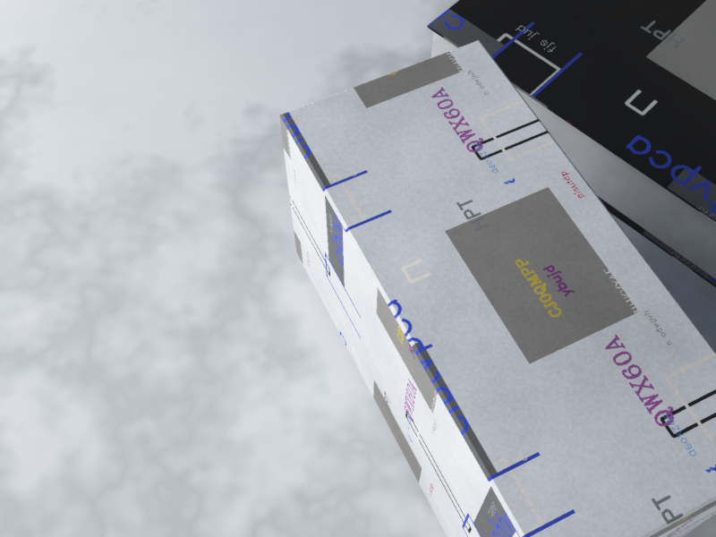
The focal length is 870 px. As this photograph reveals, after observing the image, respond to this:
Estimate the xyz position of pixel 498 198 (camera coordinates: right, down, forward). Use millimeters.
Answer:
(36, -18, 220)

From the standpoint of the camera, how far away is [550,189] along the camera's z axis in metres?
0.22

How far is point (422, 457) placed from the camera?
0.24m

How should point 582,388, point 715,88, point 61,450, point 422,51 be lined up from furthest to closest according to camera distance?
1. point 422,51
2. point 715,88
3. point 61,450
4. point 582,388

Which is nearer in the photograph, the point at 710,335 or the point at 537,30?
the point at 710,335

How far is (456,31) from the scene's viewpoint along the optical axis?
0.31 meters

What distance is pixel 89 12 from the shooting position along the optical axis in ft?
1.16

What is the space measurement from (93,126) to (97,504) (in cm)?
14.3

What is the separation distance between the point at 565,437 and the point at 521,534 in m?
0.02

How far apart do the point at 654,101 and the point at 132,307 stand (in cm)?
18.9

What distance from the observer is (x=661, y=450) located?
18.7 cm

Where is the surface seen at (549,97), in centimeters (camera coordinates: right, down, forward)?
(6.5, -5.8, 29.5)

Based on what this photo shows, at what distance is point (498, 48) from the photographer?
306 millimetres

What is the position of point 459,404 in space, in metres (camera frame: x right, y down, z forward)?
(0.023, 0.030, 0.192)

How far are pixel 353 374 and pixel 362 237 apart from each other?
7.4cm

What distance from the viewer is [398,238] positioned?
214mm

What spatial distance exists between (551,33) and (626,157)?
0.189 feet

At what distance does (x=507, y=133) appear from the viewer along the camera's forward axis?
23.0 centimetres

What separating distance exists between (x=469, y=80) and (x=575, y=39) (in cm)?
8.8

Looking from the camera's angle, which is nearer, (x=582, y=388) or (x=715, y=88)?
(x=582, y=388)

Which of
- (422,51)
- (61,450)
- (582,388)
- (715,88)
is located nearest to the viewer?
(582,388)

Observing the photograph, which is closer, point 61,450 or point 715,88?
point 61,450

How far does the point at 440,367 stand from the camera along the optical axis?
19.7cm
